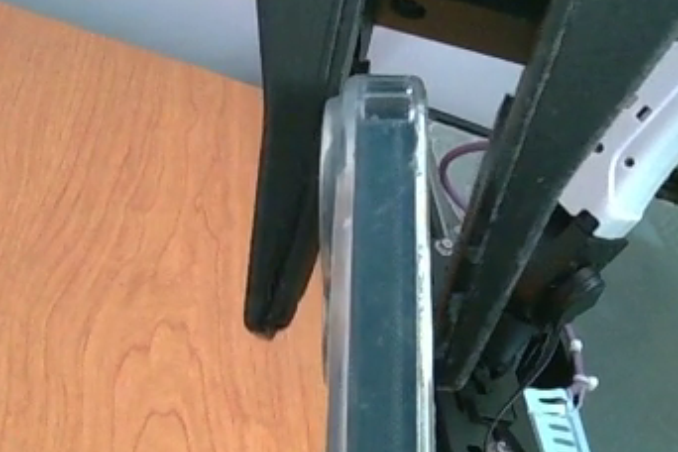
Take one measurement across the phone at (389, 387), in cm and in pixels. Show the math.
Physical span ≈ 1.0 cm
Opposite edges: (328, 387), (431, 387)
Span in the image = 431 - 328 = 103 px
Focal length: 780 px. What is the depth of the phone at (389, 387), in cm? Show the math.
Distance from the camera = focal length · physical span / span in the image = 780 · 1.0 / 103 = 7.6 cm
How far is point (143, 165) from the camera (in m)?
0.54
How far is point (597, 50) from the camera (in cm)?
10.8
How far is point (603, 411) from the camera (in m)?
0.57
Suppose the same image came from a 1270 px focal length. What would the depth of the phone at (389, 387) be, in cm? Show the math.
Distance from the camera = focal length · physical span / span in the image = 1270 · 1.0 / 103 = 12.3 cm
